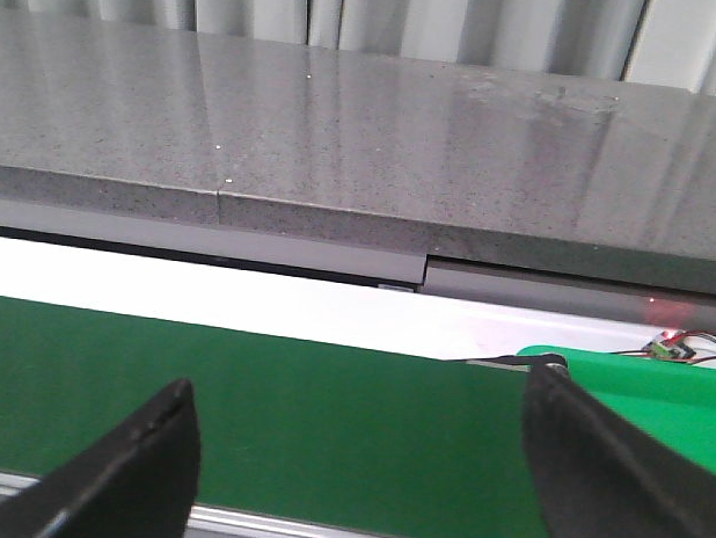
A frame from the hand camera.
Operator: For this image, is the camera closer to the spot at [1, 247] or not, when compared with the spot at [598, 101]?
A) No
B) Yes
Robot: B
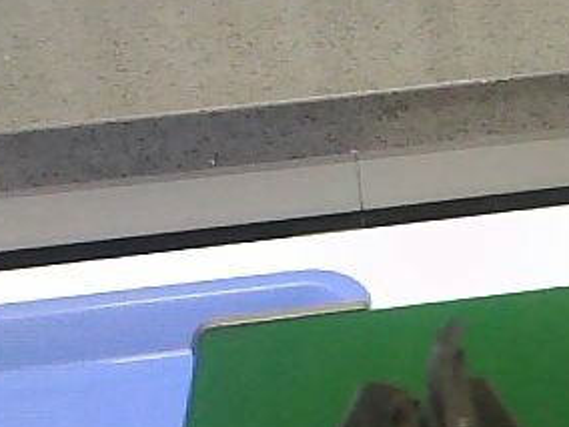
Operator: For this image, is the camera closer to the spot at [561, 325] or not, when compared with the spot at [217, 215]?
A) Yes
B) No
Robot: A
